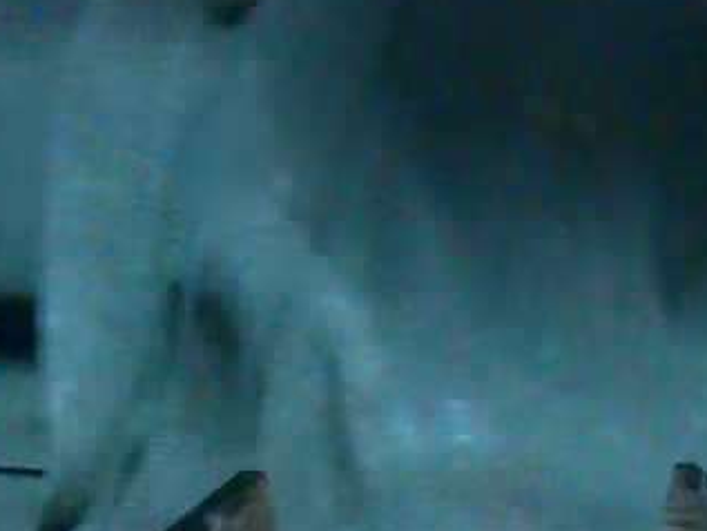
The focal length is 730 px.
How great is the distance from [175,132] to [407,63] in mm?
48

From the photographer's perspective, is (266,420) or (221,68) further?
(266,420)

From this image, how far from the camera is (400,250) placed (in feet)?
0.504

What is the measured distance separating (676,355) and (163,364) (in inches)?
4.56

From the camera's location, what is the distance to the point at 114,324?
165 mm

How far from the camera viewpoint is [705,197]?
14.6 centimetres

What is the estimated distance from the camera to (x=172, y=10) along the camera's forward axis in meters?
0.141

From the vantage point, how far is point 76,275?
0.531ft

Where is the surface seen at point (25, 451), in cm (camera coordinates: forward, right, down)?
(17.6, -7.3, 4.2)

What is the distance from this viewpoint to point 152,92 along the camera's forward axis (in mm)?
147

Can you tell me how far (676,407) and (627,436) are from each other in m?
0.014

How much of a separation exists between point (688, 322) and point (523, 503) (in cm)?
6.1

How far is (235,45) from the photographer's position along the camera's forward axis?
0.142m

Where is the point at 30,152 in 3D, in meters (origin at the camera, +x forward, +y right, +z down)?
(0.153, -0.063, -0.022)

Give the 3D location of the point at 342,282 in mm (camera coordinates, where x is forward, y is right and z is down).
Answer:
(156, -2, 4)

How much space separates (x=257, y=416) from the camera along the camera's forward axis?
0.561 ft

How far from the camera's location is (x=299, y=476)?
0.176 metres

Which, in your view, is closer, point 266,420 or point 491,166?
point 491,166

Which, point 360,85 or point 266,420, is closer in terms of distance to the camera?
point 360,85

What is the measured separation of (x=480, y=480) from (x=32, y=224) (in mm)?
115

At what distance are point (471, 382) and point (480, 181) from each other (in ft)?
0.152
